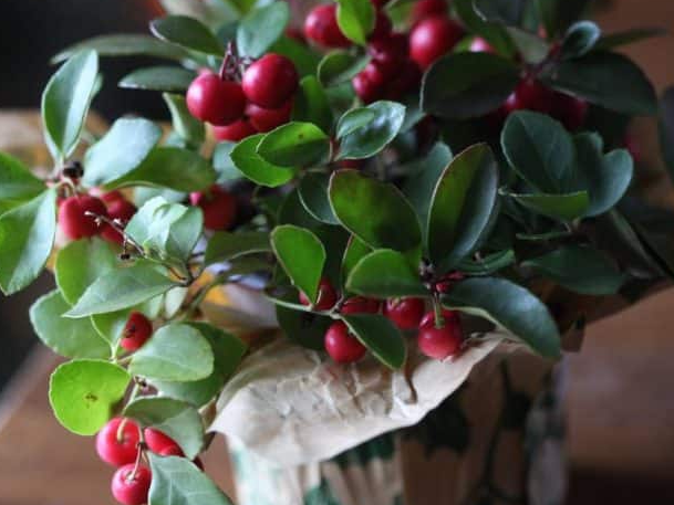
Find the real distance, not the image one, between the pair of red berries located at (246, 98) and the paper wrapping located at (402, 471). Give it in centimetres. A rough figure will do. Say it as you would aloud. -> fourteen centimetres
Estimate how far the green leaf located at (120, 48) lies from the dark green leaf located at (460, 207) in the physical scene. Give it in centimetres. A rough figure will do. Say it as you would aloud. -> thirteen centimetres
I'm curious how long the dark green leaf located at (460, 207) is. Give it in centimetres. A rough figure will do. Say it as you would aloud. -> four centimetres
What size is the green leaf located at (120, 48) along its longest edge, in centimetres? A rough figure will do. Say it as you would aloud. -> four centimetres
